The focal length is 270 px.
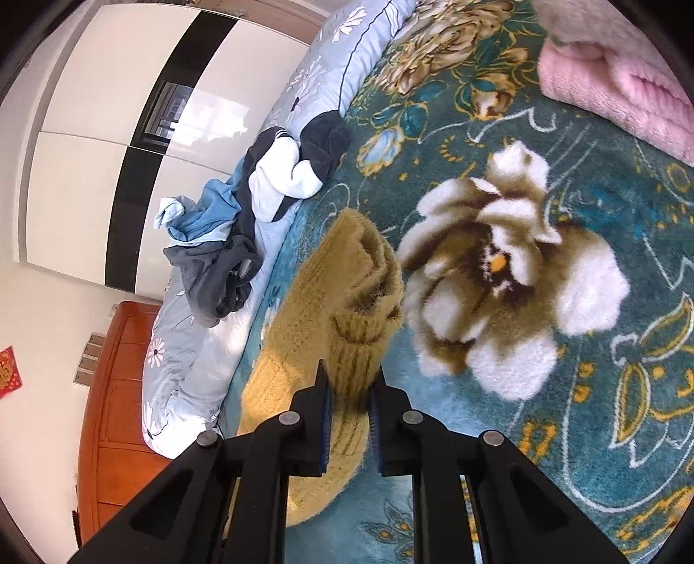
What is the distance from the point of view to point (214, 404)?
61.9 centimetres

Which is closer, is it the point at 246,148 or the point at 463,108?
the point at 463,108

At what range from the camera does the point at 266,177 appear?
0.343m

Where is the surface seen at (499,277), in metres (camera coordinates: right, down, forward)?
(0.087, -0.012, 0.135)

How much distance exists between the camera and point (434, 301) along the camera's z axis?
0.566ft

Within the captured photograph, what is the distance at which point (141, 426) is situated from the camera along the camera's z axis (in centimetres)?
78.6

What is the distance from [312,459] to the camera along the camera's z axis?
6.4cm

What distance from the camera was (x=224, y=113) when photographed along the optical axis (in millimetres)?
1195

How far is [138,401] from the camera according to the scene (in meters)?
0.870

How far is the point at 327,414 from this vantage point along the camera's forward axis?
0.084 metres

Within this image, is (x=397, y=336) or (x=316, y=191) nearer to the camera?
(x=397, y=336)

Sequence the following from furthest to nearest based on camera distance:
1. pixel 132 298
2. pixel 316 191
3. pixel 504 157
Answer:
pixel 132 298
pixel 316 191
pixel 504 157

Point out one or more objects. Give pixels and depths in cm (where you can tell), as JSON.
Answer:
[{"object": "light blue quilt", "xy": [187, 356], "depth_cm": 82.5}, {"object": "pink folded blanket", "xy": [616, 83]}, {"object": "wooden cabinet", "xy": [117, 417]}, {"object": "big white flower", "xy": [512, 278], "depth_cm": 12.7}]

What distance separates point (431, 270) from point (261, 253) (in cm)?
34.1

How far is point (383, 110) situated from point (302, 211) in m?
0.208

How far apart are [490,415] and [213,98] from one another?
1.825 m

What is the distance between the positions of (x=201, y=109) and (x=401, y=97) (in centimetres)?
155.5

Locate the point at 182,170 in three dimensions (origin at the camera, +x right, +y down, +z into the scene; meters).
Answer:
(-1.011, -0.796, 1.278)
